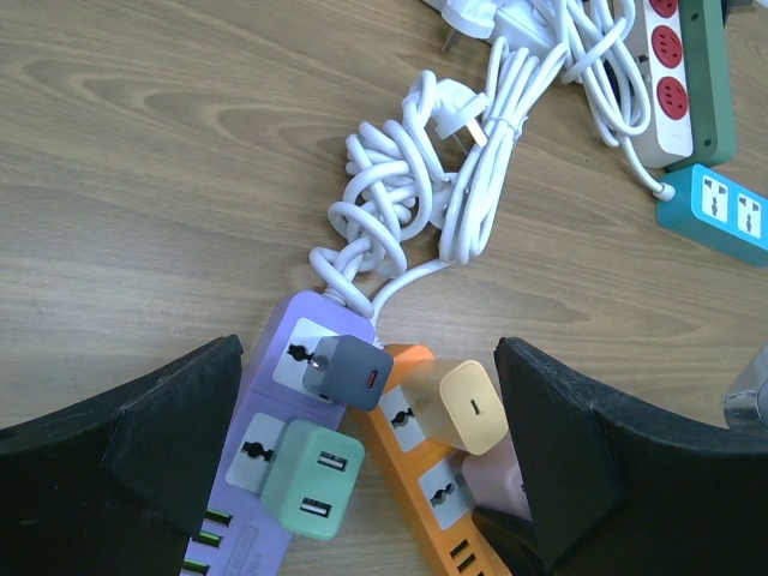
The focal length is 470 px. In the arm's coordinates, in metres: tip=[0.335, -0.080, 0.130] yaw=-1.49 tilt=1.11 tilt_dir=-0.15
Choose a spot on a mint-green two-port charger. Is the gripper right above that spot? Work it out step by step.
Mint-green two-port charger: pixel (310, 483)
Spot straight below the gripper: (314, 354)
Offset right in the picture ≈ -0.003 m
Offset up in the picture ≈ -0.052 m
Picture right, in the arm's axes = (cos(yaw), sin(yaw)) = (cos(-1.49), sin(-1.49)) = (0.081, -0.997)
Picture up, in the arm's axes = (-sin(yaw), cos(yaw)) = (0.997, 0.081)
Move = offset right * picture right + offset up * picture up = -0.003 * (0.081, -0.997) + (-0.052) * (0.997, 0.081) = (-0.052, -0.001) m
Goal = tip + move = (0.335, -0.080) + (-0.052, -0.001) = (0.283, -0.081) m
Distance to move = sqrt((-0.052)^2 + (-0.001)^2) = 0.052 m
Lined up (within 0.02 m)? 0.052 >= 0.02, so no
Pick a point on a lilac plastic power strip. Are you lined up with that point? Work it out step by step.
Lilac plastic power strip: pixel (277, 359)
Spot straight below the gripper: (314, 354)
Offset right in the picture ≈ -0.014 m
Offset up in the picture ≈ -0.002 m
Picture right, in the arm's axes = (cos(yaw), sin(yaw)) = (cos(-1.49), sin(-1.49)) = (0.081, -0.997)
Picture up, in the arm's axes = (-sin(yaw), cos(yaw)) = (0.997, 0.081)
Move = offset right * picture right + offset up * picture up = -0.014 * (0.081, -0.997) + (-0.002) * (0.997, 0.081) = (-0.003, 0.014) m
Goal = tip + move = (0.335, -0.080) + (-0.003, 0.014) = (0.332, -0.066) m
Distance to move = sqrt((-0.003)^2 + 0.014^2) = 0.014 m
Lined up (within 0.02 m)? 0.014 < 0.02, so yes
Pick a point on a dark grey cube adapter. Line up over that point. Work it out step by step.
Dark grey cube adapter: pixel (354, 370)
Spot straight below the gripper: (314, 354)
Offset right in the picture ≈ 0.014 m
Offset up in the picture ≈ -0.007 m
Picture right, in the arm's axes = (cos(yaw), sin(yaw)) = (cos(-1.49), sin(-1.49)) = (0.081, -0.997)
Picture up, in the arm's axes = (-sin(yaw), cos(yaw)) = (0.997, 0.081)
Move = offset right * picture right + offset up * picture up = 0.014 * (0.081, -0.997) + (-0.007) * (0.997, 0.081) = (-0.006, -0.015) m
Goal = tip + move = (0.335, -0.080) + (-0.006, -0.015) = (0.329, -0.095) m
Distance to move = sqrt((-0.006)^2 + (-0.015)^2) = 0.016 m
Lined up already (within 0.02 m)? 0.016 < 0.02, so yes
